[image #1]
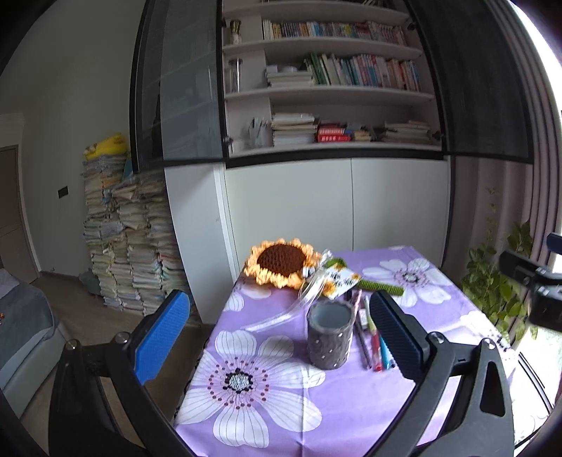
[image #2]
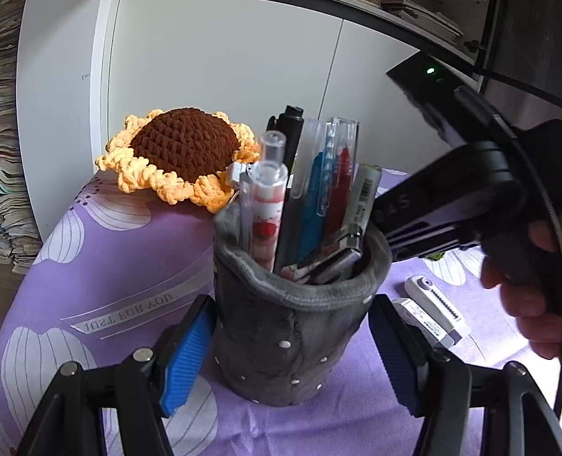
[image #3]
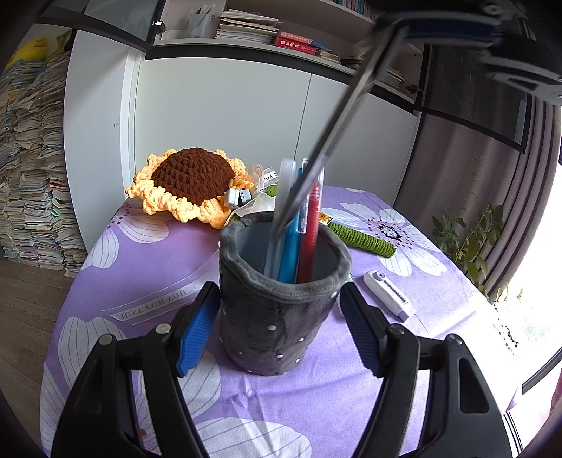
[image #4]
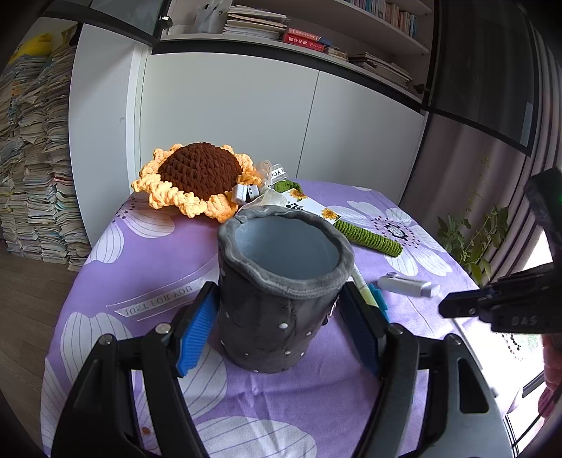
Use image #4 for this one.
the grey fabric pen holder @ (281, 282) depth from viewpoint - 0.082 metres
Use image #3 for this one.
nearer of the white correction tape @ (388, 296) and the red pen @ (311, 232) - the red pen
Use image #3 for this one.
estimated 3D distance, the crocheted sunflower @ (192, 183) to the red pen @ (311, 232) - 0.205 metres
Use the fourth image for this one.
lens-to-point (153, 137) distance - 0.518 metres
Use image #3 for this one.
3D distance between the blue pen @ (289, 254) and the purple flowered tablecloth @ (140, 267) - 0.175 metres
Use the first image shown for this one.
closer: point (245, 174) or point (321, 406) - point (321, 406)
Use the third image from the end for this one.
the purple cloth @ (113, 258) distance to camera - 0.203 metres
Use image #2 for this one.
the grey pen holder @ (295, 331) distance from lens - 0.088 metres
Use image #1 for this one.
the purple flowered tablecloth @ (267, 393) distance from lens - 0.250 metres
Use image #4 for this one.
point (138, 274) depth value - 0.181 metres
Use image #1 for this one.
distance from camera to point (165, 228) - 0.945 metres
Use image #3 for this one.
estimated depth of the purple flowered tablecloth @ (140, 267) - 0.196 metres
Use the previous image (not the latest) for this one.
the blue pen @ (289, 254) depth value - 0.127 metres
